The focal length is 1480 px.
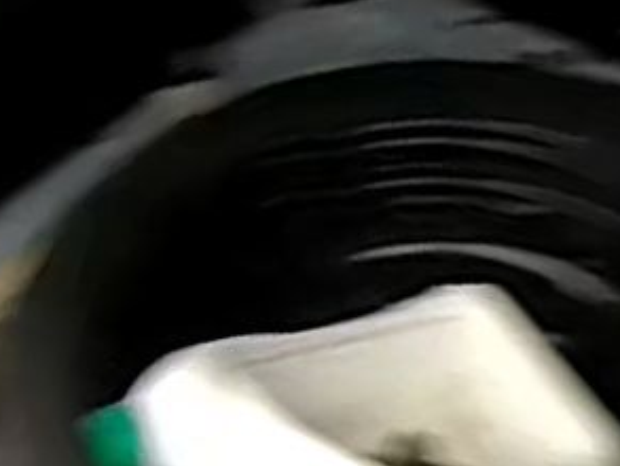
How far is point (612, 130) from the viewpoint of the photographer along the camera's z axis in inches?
53.47

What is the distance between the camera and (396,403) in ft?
3.478

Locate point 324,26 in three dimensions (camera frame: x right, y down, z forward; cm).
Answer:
(1.5, -20.4, 150.0)

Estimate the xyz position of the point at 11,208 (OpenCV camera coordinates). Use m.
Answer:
(-0.265, -0.021, 1.342)

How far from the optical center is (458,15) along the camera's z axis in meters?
1.509

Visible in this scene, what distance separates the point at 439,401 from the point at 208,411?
20.9cm

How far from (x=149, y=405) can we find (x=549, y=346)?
12.06 inches

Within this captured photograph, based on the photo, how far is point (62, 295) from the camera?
1168mm

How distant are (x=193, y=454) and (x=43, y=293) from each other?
27.8 cm

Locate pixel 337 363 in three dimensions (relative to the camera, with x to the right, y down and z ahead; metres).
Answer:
(0.019, 0.091, 1.040)

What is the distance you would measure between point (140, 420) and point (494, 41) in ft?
2.187

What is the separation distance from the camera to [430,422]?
1071 mm

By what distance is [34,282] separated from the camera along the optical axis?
1157mm

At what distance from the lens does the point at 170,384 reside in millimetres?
963

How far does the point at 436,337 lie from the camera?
3.491 ft

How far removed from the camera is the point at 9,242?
1.325 m

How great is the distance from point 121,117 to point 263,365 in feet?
1.600
